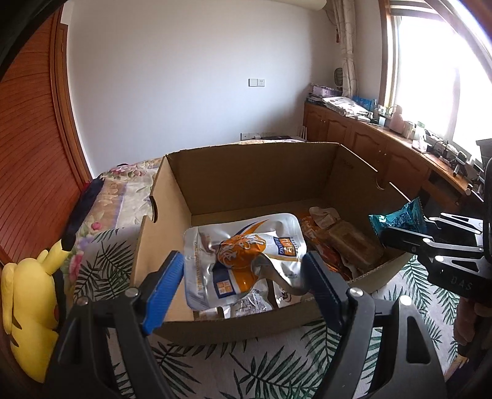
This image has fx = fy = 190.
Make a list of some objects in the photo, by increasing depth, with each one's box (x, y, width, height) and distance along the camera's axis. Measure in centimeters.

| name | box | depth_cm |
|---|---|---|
| silver snack packet | [184, 213, 124, 97] | 10.6 |
| silver snack packet | [229, 279, 43, 39] | 19.6 |
| brown packaged bread | [317, 220, 66, 53] | 23.1 |
| brown cardboard box | [131, 142, 278, 203] | 31.0 |
| wooden cabinet | [348, 122, 40, 49] | 121.8 |
| stack of papers | [323, 97, 45, 20] | 136.4 |
| wooden cabinet | [326, 110, 24, 34] | 151.0 |
| wooden cabinet | [304, 105, 22, 36] | 182.3 |

